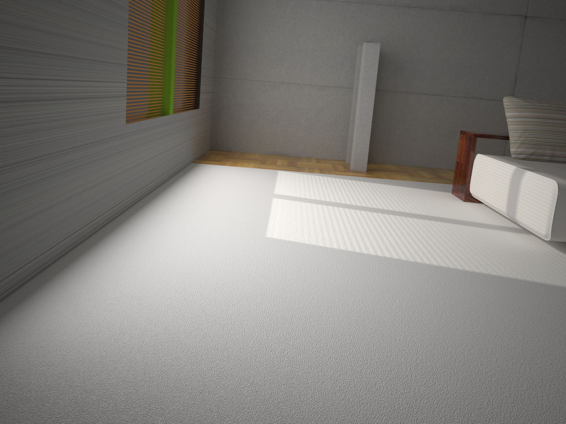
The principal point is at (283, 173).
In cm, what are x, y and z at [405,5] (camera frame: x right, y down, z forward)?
(178, -242, 705)

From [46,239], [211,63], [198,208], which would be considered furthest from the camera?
[211,63]

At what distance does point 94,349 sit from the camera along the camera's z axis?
182 cm

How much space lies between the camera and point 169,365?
1760 millimetres

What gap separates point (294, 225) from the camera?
3.69 metres

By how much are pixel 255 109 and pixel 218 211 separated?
3.68 meters

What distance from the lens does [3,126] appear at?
204cm

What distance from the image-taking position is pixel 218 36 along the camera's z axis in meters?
7.19

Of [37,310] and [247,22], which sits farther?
[247,22]

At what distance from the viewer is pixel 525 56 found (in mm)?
7137

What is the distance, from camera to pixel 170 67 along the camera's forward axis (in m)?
4.71

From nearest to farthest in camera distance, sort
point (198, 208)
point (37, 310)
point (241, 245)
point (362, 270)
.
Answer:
point (37, 310) < point (362, 270) < point (241, 245) < point (198, 208)

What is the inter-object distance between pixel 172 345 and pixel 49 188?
113 cm

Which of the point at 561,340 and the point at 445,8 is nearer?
the point at 561,340

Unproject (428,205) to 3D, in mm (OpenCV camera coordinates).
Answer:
(1420, 319, 4763)

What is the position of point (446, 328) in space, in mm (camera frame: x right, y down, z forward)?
(745, 707, 2221)

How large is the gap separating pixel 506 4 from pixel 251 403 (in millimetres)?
7118

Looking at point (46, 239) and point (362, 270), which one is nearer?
point (46, 239)

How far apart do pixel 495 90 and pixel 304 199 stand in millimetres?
4206

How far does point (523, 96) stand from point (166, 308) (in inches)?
264

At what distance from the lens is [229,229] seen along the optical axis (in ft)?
11.3

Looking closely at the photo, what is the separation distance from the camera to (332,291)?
253 cm

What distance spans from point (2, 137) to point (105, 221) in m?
1.36
